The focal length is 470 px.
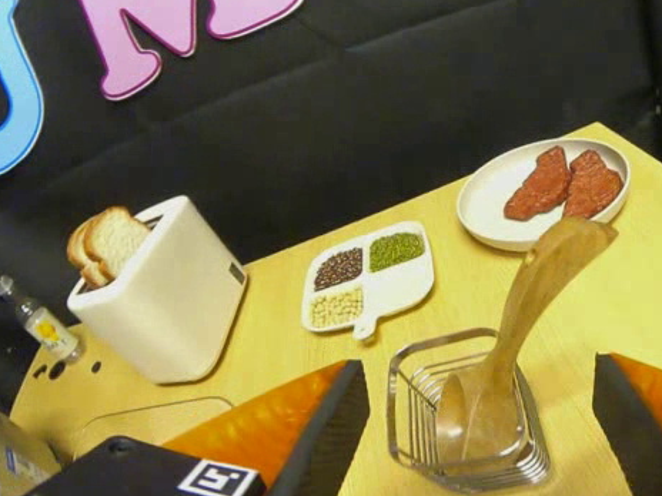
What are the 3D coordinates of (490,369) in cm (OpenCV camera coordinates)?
(7.5, 7.3, 21.5)

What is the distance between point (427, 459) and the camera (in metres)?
0.23

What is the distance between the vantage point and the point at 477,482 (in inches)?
9.14

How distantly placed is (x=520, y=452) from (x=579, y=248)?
132mm

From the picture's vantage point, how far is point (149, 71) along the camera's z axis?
617 mm

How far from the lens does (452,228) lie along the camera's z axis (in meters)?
0.52

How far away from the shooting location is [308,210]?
75.7 centimetres

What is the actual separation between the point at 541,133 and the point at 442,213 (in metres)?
0.32

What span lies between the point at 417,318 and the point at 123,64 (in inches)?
23.13

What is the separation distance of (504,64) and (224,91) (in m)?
0.45

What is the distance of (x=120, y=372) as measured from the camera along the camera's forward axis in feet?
2.00

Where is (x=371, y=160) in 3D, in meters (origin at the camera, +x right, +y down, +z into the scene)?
(0.064, -0.158, 0.718)

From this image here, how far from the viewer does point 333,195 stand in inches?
29.37

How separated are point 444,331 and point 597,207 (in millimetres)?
202

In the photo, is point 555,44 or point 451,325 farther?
point 555,44

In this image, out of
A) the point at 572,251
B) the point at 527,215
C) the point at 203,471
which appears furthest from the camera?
the point at 527,215

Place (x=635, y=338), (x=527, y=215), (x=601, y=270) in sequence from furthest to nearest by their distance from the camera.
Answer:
1. (x=527, y=215)
2. (x=601, y=270)
3. (x=635, y=338)

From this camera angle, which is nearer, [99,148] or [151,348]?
[151,348]

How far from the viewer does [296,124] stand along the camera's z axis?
2.224 feet

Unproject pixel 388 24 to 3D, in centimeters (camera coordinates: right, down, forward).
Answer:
(6.9, -37.2, 60.1)

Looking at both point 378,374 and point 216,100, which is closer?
point 378,374

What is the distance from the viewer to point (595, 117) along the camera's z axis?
699 mm

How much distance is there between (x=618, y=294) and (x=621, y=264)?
3.9cm
